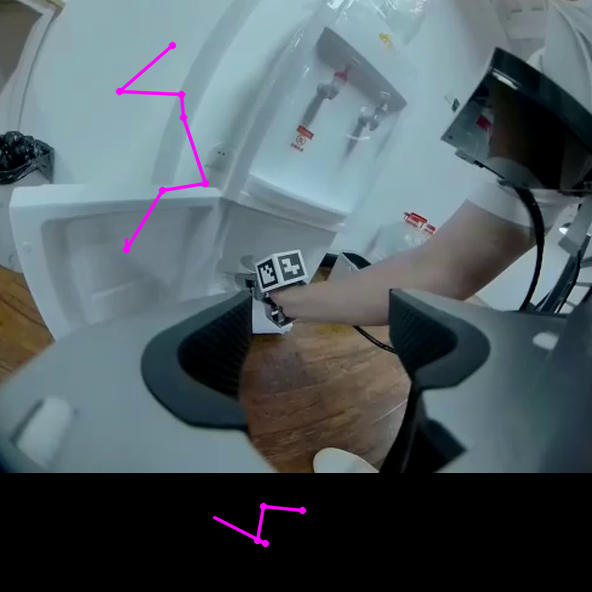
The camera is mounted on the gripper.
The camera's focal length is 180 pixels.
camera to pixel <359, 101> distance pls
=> 28.5 cm
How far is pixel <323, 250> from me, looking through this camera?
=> 49.3 cm
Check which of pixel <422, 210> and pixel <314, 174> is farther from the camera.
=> pixel <422, 210>
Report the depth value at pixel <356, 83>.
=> 25.9 cm
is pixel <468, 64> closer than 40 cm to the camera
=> no
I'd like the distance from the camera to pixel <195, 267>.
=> 36.7 cm
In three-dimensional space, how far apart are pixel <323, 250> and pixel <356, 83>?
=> 40.5 cm
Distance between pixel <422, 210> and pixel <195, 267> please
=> 131.8 cm
